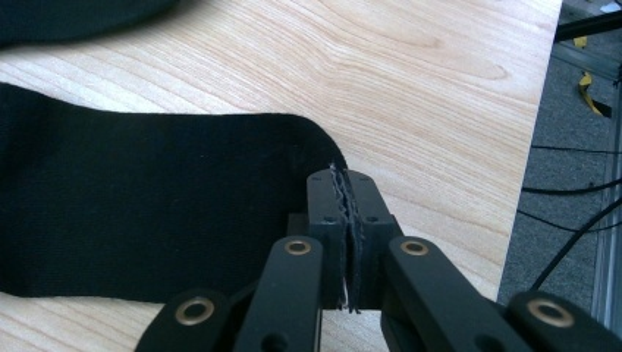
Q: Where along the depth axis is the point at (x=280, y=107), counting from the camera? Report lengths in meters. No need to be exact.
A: Around 0.16 meters
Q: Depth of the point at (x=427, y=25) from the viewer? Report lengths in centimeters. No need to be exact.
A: Around 19 centimeters
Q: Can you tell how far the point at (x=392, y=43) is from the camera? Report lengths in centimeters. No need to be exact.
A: Around 18 centimeters
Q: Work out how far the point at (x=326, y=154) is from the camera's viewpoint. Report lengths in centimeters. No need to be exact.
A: Around 13 centimeters
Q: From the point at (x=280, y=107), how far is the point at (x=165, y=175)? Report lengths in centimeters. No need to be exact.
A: Around 6 centimeters
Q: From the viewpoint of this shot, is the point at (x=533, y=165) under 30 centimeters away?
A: No
